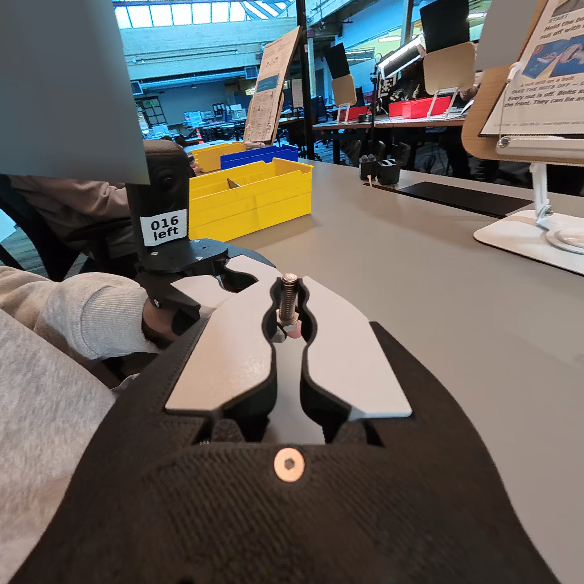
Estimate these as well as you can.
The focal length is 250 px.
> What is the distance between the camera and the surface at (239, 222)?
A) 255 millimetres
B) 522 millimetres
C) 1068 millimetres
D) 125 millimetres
B) 522 millimetres
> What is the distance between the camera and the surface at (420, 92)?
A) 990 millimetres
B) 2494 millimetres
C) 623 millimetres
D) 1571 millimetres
B) 2494 millimetres
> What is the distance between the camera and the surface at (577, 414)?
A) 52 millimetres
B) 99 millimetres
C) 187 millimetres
C) 187 millimetres
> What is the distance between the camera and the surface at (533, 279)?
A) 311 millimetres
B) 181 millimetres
A) 311 millimetres
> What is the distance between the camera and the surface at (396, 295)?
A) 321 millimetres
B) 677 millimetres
A) 321 millimetres
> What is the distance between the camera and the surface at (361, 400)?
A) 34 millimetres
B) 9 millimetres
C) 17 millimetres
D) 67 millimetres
D) 67 millimetres
